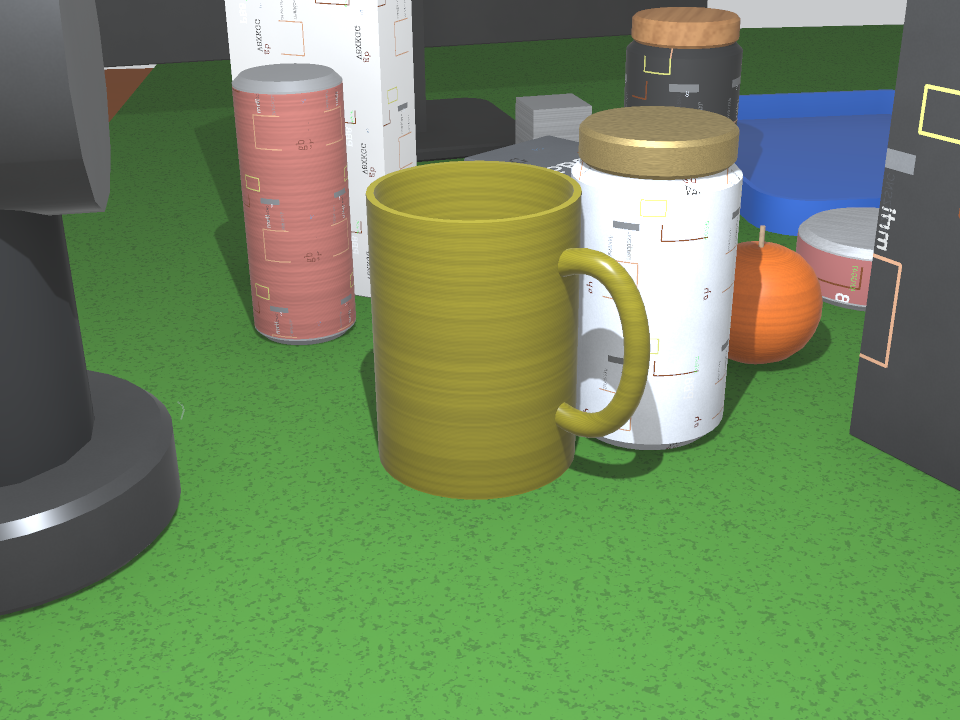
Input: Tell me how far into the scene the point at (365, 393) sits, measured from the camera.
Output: Around 22.2 inches.
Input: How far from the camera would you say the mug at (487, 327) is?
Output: It's 17.5 inches away.
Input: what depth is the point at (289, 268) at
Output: Close to 23.4 inches.
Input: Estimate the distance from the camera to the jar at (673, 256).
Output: Its depth is about 18.4 inches.
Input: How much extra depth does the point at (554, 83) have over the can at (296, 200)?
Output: I'd say 24.2 inches.
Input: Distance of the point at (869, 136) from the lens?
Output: About 38.5 inches from the camera.
